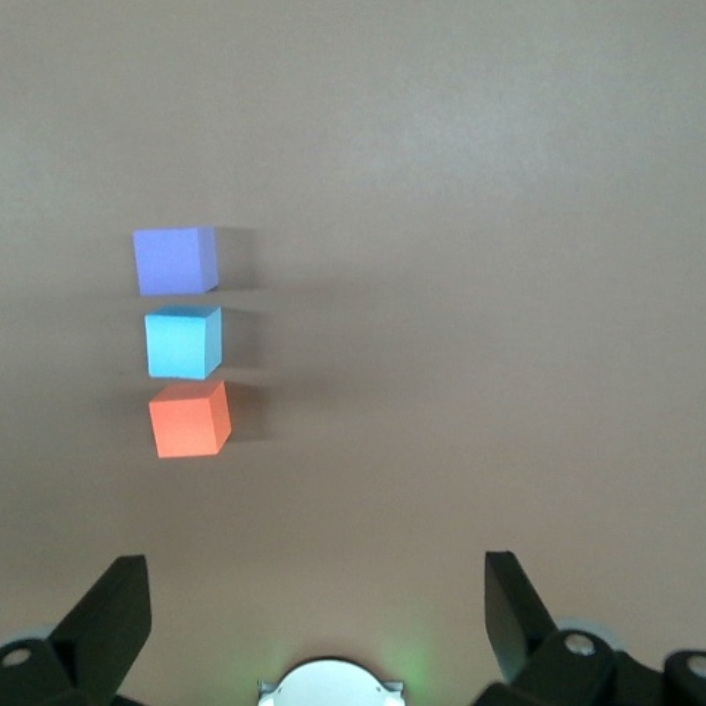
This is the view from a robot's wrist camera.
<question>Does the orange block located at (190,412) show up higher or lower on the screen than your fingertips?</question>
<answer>higher</answer>
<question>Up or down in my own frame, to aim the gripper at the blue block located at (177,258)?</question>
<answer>up</answer>
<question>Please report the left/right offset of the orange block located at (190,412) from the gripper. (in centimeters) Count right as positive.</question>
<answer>-14.9</answer>
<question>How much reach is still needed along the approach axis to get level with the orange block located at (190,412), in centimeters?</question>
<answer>40.0</answer>
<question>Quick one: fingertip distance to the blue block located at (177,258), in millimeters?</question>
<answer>414</answer>
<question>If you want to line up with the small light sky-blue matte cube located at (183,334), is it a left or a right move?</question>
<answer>left</answer>
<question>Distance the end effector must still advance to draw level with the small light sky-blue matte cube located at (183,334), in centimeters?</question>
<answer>38.9</answer>
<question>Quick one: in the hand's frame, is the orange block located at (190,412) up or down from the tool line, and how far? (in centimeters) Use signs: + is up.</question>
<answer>-4.4</answer>
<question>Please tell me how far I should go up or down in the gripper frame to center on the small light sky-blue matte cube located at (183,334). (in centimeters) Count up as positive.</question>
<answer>3.5</answer>
